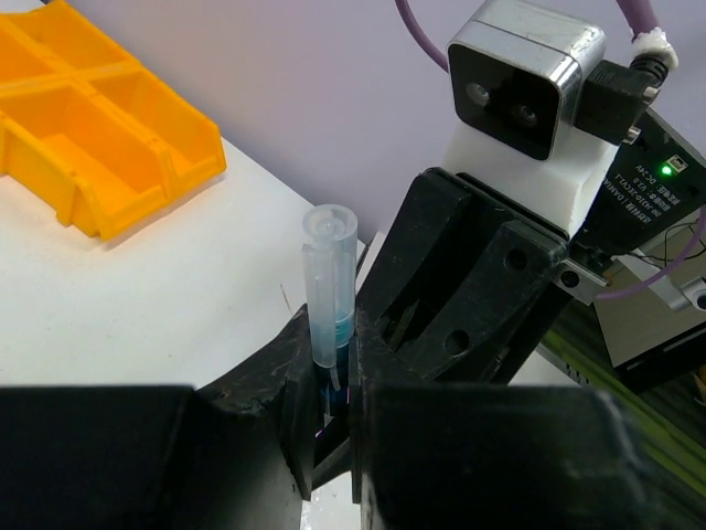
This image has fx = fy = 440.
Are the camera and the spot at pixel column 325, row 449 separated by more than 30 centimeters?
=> No
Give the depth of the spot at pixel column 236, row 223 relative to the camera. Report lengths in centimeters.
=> Approximately 63.8 centimeters
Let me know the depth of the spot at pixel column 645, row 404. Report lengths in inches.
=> Approximately 109.7 inches
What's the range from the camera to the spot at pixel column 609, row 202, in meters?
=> Approximately 0.193 meters
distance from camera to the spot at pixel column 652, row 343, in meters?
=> Approximately 2.836 meters
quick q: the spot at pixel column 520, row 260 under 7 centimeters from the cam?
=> No
